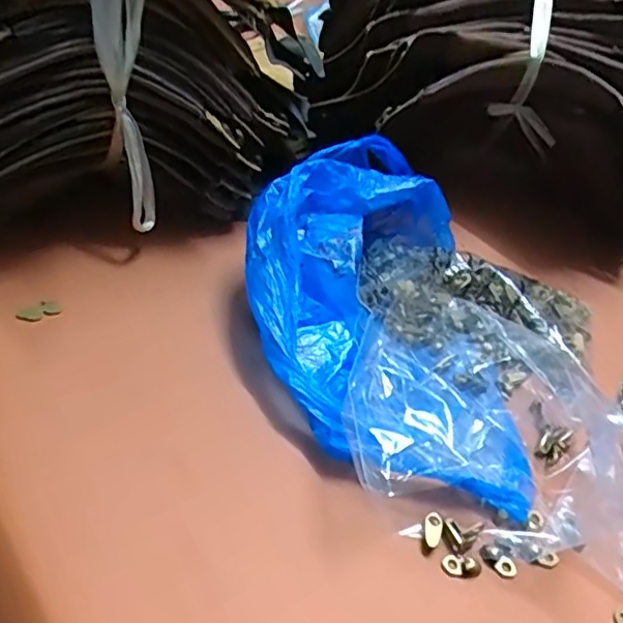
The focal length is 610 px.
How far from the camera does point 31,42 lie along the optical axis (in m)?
0.325

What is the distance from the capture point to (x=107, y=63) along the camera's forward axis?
12.88 inches

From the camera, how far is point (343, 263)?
14.37 inches

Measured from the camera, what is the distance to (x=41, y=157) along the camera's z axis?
367mm

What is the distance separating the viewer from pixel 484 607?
0.280 m

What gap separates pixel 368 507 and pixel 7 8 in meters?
0.300

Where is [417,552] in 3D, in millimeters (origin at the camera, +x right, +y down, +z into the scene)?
(51, 116, 293)

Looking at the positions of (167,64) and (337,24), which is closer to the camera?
(167,64)

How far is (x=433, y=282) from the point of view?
1.402 feet

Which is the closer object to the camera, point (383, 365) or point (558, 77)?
point (383, 365)

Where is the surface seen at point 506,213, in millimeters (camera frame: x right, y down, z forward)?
(203, -102, 632)

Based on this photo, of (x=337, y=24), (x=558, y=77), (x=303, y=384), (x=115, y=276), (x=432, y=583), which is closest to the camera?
(x=432, y=583)

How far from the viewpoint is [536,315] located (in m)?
0.395

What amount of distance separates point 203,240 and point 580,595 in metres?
0.319

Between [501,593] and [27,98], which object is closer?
[501,593]

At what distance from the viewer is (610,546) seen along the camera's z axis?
309 mm

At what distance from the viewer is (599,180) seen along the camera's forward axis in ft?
1.539

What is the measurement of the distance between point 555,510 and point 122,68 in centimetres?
33.2

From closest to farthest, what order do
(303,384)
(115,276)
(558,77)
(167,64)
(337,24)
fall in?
(303,384) < (167,64) < (115,276) < (558,77) < (337,24)

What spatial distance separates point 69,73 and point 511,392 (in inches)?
12.61

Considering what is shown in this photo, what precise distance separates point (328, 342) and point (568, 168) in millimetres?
273

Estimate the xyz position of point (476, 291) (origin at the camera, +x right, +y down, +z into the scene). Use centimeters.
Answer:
(11.2, -1.4, 41.2)

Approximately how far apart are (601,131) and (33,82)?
385mm
